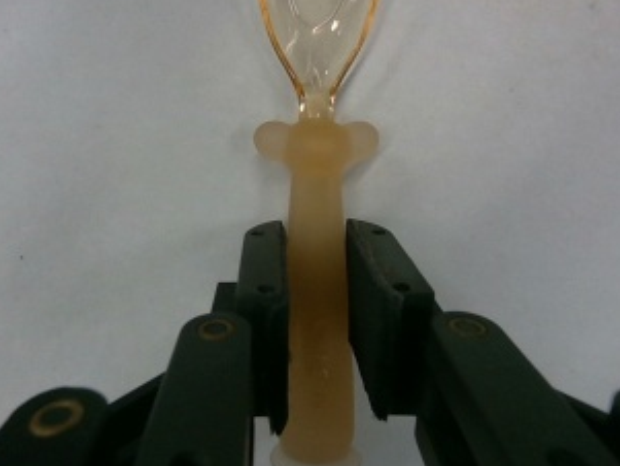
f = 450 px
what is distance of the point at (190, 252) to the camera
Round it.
around 11 centimetres

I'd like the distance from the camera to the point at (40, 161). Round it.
around 11 centimetres

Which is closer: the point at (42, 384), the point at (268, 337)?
the point at (268, 337)

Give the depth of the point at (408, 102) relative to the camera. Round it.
around 11 centimetres

